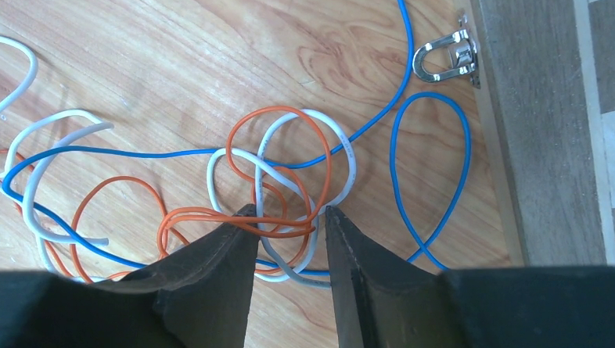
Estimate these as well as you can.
> Tell me how far into the scene pixel column 432, row 190 sits, measured from the camera. (in inches) Number only.
5.5
> What depth does the camera see pixel column 451, row 8 at? (in inches) Number only.
4.6
> What is the Euclidean distance between pixel column 277, row 63 and pixel column 451, row 8? (in inches) Number only.
2.6
> Given 2.4 inches, is pixel column 520, row 217 nearer the camera than that?
No.
> I'd like the distance from the camera to pixel column 277, row 63. (in inches) Number only.
5.3
